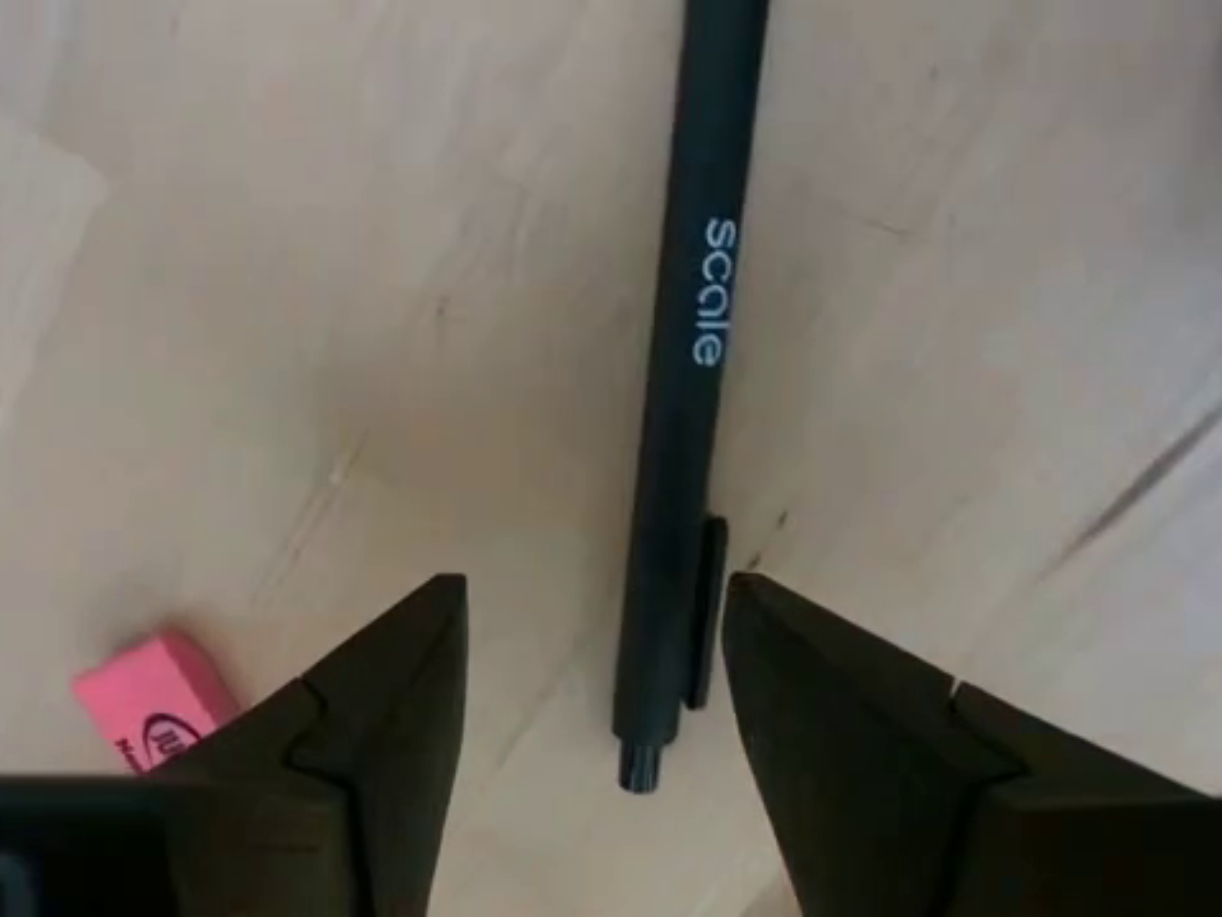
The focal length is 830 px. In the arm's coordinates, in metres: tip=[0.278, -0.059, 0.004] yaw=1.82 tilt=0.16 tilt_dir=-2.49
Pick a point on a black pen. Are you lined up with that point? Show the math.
Black pen: at (675, 556)
Where the gripper would land: (571, 563)
Offset right in the picture ≈ 0.015 m
Offset up in the picture ≈ 0.005 m
Picture right, in the arm's axes = (cos(yaw), sin(yaw)) = (cos(1.82), sin(1.82)) = (-0.247, 0.969)
Picture up, in the arm's axes = (-sin(yaw), cos(yaw)) = (-0.969, -0.247)
Move = offset right × picture right + offset up × picture up = 0.015 × (-0.247, 0.969) + 0.005 × (-0.969, -0.247) = (-0.009, 0.013) m
Target = tip + move = (0.278, -0.059) + (-0.009, 0.013) = (0.269, -0.046) m
Length of the move = √((-0.009)² + 0.013²) = 0.016 m
Lined up (within 0.02 m)? 0.016 < 0.02, so yes
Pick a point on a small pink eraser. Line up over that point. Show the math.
Small pink eraser: at (154, 696)
Where the gripper would land: (571, 563)
Offset right in the picture ≈ -0.067 m
Offset up in the picture ≈ -0.022 m
Picture right, in the arm's axes = (cos(yaw), sin(yaw)) = (cos(1.82), sin(1.82)) = (-0.247, 0.969)
Picture up, in the arm's axes = (-sin(yaw), cos(yaw)) = (-0.969, -0.247)
Move = offset right × picture right + offset up × picture up = -0.067 × (-0.247, 0.969) + (-0.022) × (-0.969, -0.247) = (0.038, -0.059) m
Target = tip + move = (0.278, -0.059) + (0.038, -0.059) = (0.316, -0.118) m
Length of the move = √(0.038² + (-0.059)²) = 0.070 m
Lined up before the move (within 0.02 m)? 0.070 ≥ 0.02, so no
